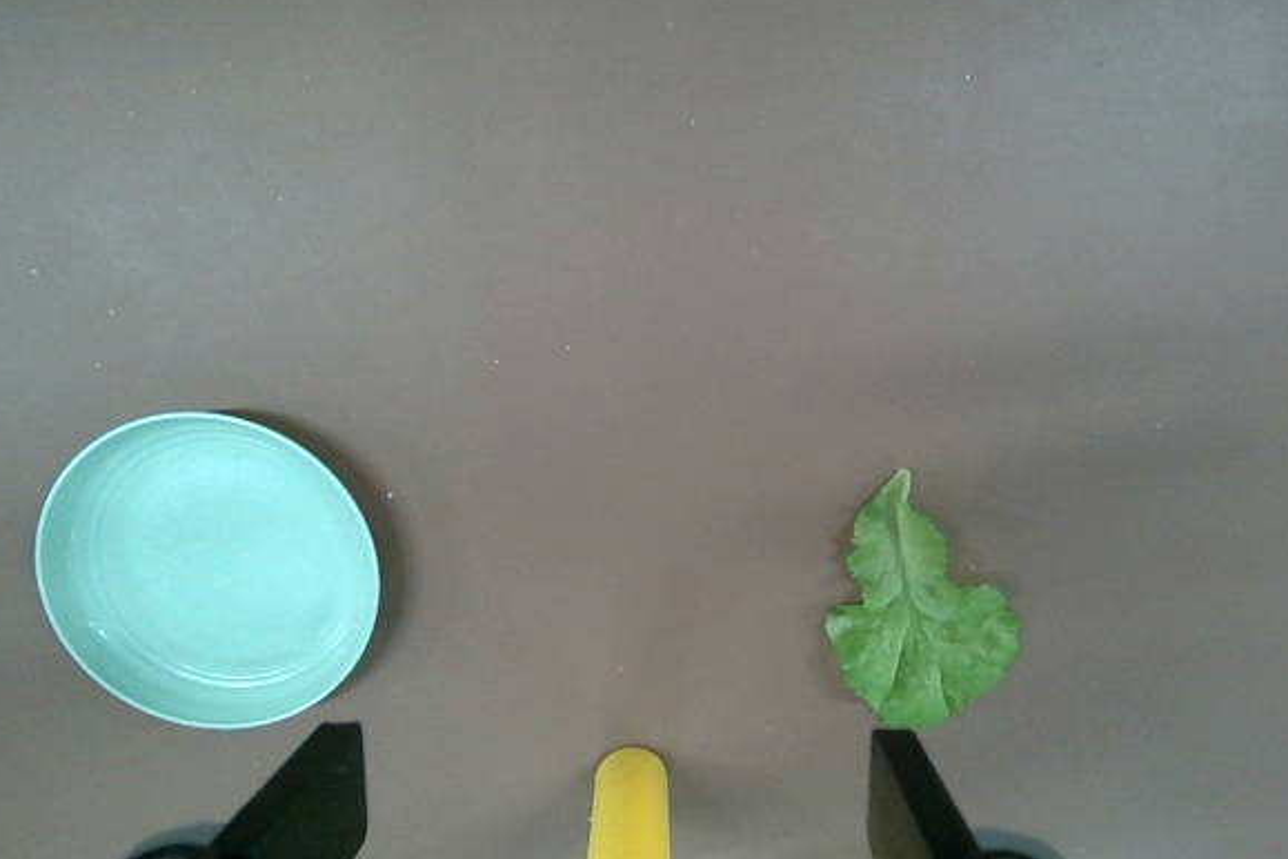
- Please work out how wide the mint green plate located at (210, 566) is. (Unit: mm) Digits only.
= 199
